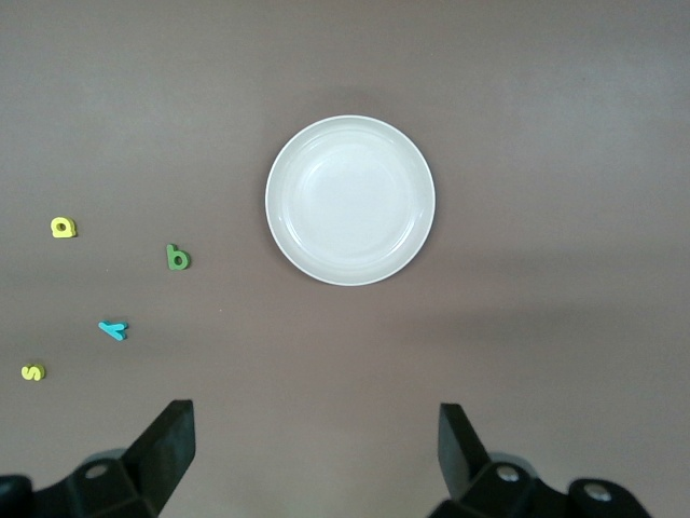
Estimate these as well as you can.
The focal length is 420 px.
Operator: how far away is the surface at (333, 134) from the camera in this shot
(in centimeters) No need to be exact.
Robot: roughly 48 centimeters
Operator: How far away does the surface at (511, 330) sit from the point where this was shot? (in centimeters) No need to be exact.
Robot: roughly 54 centimeters
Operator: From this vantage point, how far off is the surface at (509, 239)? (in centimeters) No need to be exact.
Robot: roughly 52 centimeters
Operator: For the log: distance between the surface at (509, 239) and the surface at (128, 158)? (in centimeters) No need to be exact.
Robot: roughly 48 centimeters
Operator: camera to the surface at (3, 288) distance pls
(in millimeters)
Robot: roughly 531 millimeters
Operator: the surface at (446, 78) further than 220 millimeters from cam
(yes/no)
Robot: yes
